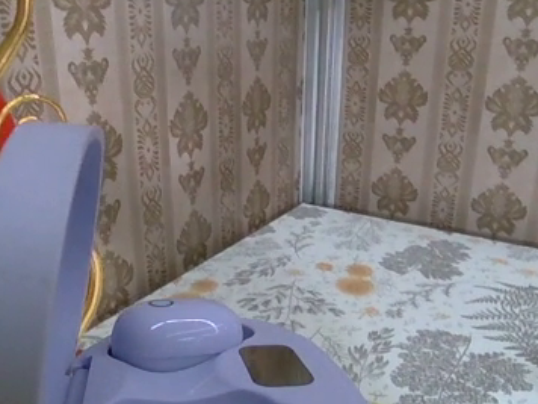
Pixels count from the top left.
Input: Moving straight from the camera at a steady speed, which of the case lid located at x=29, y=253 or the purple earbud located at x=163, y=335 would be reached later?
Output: the purple earbud
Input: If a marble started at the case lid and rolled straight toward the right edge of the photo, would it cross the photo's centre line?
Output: yes
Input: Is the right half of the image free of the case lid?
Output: yes
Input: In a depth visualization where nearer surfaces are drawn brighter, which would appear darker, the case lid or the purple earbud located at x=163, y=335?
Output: the purple earbud
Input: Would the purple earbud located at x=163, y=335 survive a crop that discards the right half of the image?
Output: yes
